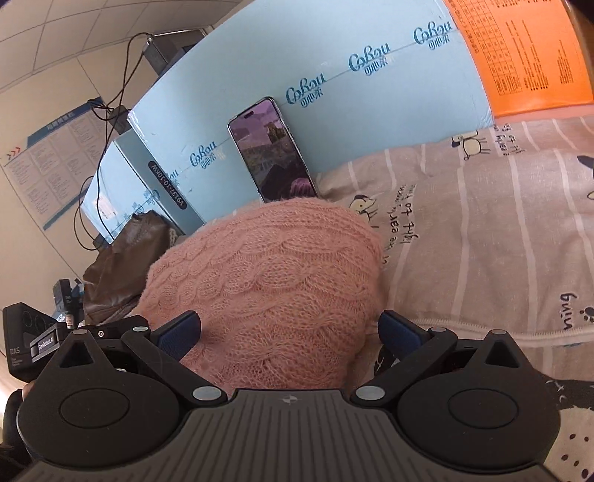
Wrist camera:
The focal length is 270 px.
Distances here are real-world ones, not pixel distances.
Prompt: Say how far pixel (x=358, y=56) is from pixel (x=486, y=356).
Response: 31.2 cm

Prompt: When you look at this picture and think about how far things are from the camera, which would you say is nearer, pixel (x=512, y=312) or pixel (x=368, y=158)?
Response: pixel (x=512, y=312)

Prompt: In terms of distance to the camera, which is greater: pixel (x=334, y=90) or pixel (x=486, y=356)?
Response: pixel (x=334, y=90)

